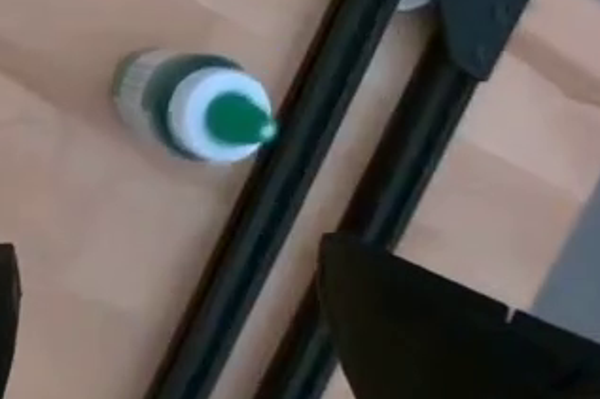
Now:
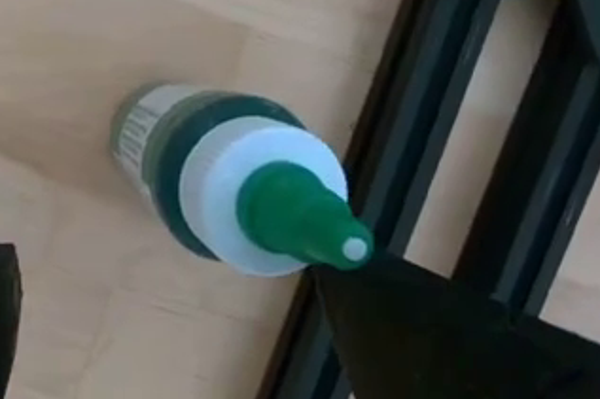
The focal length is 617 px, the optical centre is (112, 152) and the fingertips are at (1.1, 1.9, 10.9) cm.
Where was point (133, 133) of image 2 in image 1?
[132, 79]
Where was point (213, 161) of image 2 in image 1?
[194, 89]
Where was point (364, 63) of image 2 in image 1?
[296, 49]
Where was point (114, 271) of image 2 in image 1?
[101, 182]
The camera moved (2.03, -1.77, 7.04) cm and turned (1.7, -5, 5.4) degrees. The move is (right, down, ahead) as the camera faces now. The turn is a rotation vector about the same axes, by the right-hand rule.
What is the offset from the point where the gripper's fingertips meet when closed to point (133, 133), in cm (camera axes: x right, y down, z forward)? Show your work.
Match in image 1: (132, 79)
Lens distortion: small
Corrected for the turn = (132, 79) rotated by (-1.7, 5, -5.4) degrees = (180, 93)
Disparity in x = 180 - 133 = 47 px
Pixels from centre = 180 - 112 = 68 px
Depth = (focal length * move right - pixels from centre * move ahead) / disparity = (617 * 2.03 - 68 * 7.04) / 47 = (1252.51 - 478.72) / 47 = 773.79 / 47 = 16.5 cm
Right of the camera = (x - centre x) * depth / focal length = (133 - 112) * 16.5 / 617 = 0.6 cm
Down from the camera = (y - centre y) * depth / focal length = (133 - 152) * 16.5 / 617 = -0.5 cm
From the fingertips = (right, down, depth) - fingertips = (0.6, -0.5, 16.5) - (1.1, 1.9, 10.9) = (-0.5, -2.4, 5.6) cm
Is that point where the fingertips would close? no
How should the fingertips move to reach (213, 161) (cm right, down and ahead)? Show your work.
Match in image 1: (194, 89)
Lens distortion: small
Corrected for the turn = (194, 89) rotated by (-1.7, 5, -5.4) degrees = (244, 97)
Disparity in y = 97 - 161 = -64 px
Pixels from centre = 97 - 152 = -55 px
Depth = (focal length * move down - pixels from centre * move ahead) / disparity = (617 * (-1.77) - (-55) * 7.04) / (-64) = (-1092.09 - (-387.2)) / (-64) = -704.89 / (-64) = 11.0 cm
Right of the camera = (x - centre x) * depth / focal length = (213 - 112) * 11.0 / 617 = 1.8 cm
Down from the camera = (y - centre y) * depth / focal length = (161 - 152) * 11.0 / 617 = 0.2 cm
From the fingertips = (right, down, depth) - fingertips = (1.8, 0.2, 11.0) - (1.1, 1.9, 10.9) = (0.7, -1.7, 0.1) cm
Is that point where the fingertips would close? maybe
